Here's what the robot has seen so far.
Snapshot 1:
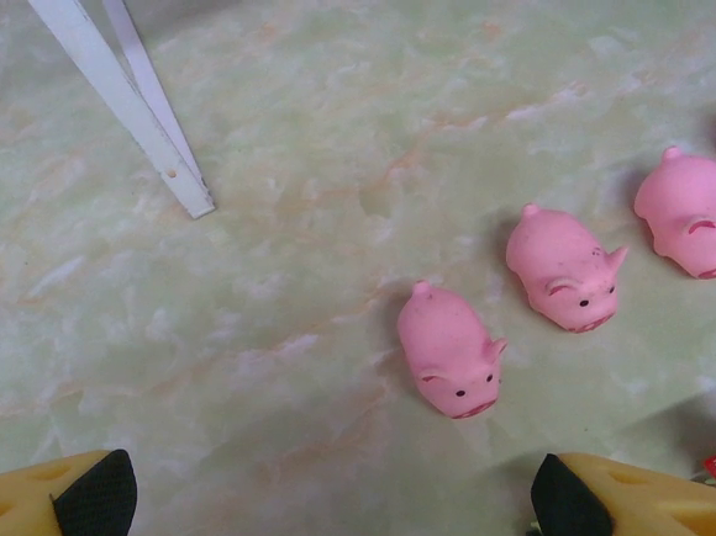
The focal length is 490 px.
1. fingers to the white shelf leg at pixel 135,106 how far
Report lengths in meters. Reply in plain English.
Around 0.138 m to the white shelf leg at pixel 135,106.
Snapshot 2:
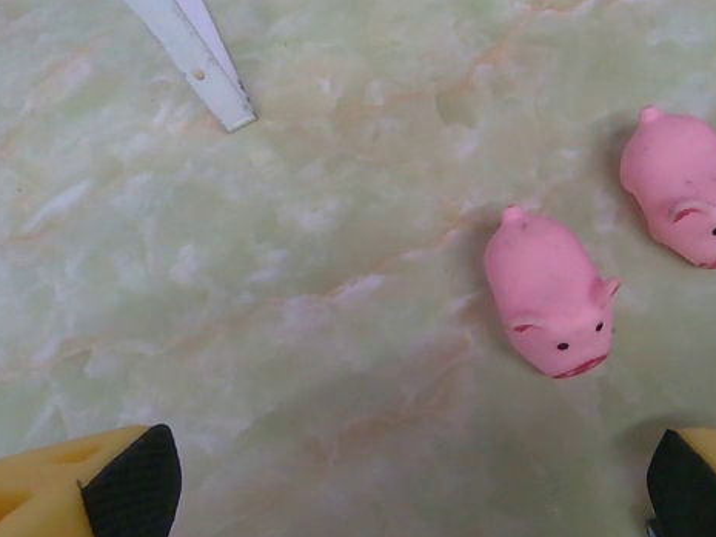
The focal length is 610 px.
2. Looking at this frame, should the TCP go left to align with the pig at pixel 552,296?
No.
